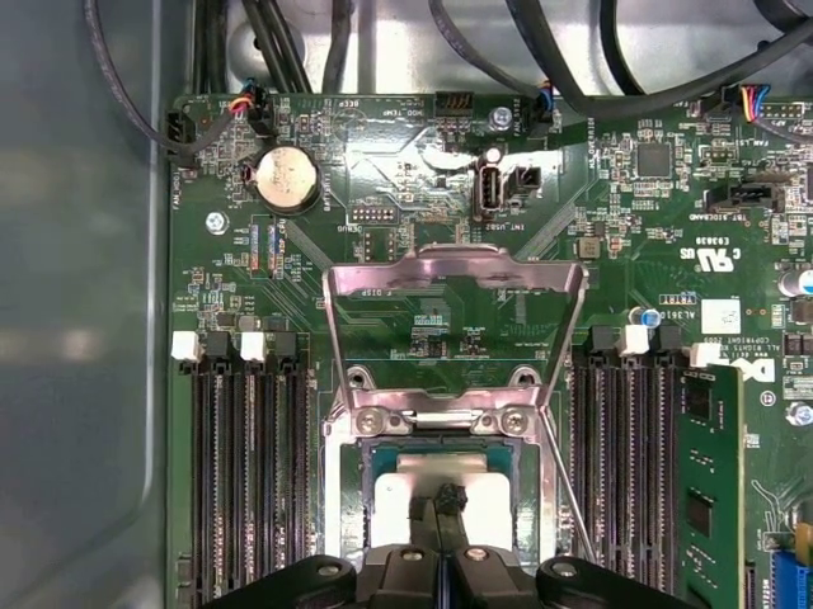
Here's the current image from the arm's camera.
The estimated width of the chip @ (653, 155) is 1.2 centimeters.
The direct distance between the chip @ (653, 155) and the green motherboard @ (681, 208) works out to 2.1 centimeters.
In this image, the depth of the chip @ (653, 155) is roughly 17.0 centimeters.
